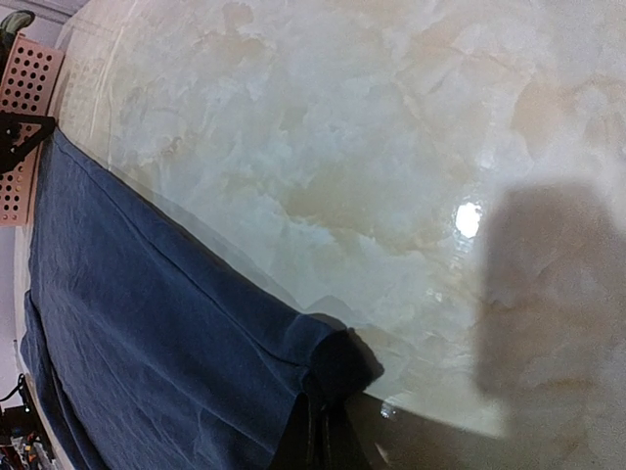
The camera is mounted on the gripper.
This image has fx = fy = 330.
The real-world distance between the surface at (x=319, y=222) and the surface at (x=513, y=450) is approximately 9 cm.
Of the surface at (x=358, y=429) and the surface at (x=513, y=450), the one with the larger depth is the surface at (x=358, y=429).
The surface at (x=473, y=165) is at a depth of 8 cm.
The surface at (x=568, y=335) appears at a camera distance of 6 cm.
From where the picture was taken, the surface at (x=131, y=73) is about 19 cm away.
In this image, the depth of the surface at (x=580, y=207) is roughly 6 cm.
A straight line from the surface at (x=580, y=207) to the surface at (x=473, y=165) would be 3 cm long.
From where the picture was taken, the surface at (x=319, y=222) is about 10 cm away.
